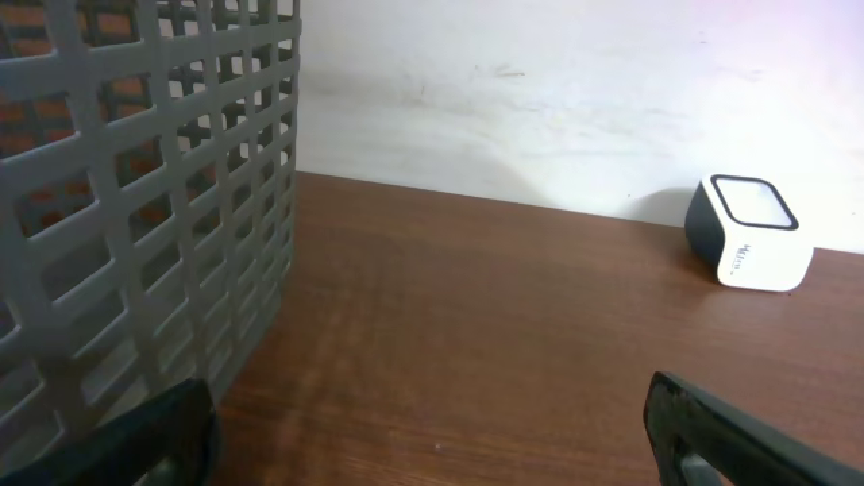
The grey basket at pixel (149, 85) is positioned to the gripper's left.
The approach depth from the fingertips to the grey basket at pixel (149, 85) is about 9.0 cm.
